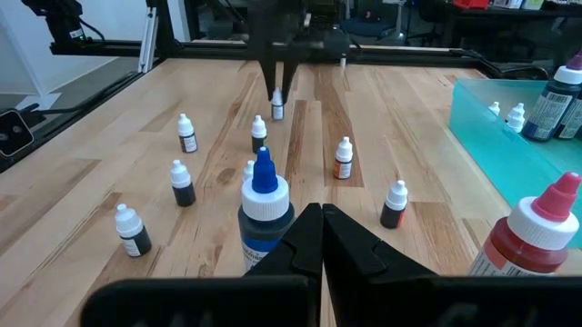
In this photo, is the blue-capped bottle @ 265,210 on the left or the right side of the gripper? Answer: Left
To back off from the blue bottle @ 560,92, should the gripper slide right or left? Answer: Left
does moving the blue bottle @ 560,92 to the blue-capped bottle @ 265,210 mean bringing it closer to the camera or farther from the camera? Answer: Closer
Advancing 36 cm: do the gripper fingertips pass the small white-capped bottle @ 344,154? Answer: Yes
Is the pink bottle @ 524,251 farther than 6 cm from the gripper's fingertips by straight-line distance? Answer: Yes
